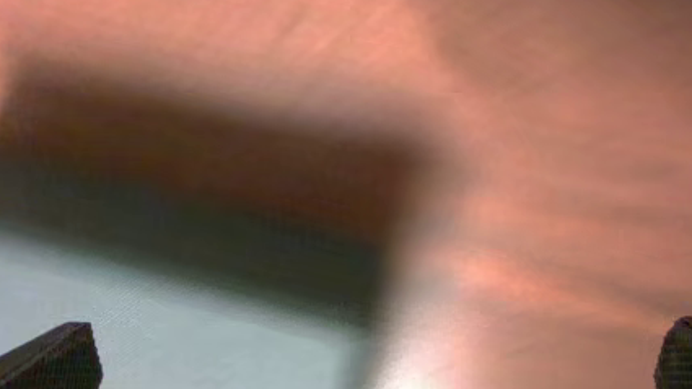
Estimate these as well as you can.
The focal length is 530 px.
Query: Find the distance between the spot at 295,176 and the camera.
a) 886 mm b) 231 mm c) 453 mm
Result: b
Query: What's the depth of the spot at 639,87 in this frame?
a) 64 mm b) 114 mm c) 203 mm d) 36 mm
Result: c
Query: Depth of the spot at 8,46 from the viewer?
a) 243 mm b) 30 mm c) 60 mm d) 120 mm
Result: a
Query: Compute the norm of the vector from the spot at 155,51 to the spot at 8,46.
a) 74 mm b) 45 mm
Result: a
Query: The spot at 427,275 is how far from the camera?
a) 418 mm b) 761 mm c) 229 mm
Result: c
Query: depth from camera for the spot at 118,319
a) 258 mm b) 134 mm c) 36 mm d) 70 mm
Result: a
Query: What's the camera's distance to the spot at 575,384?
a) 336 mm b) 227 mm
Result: b
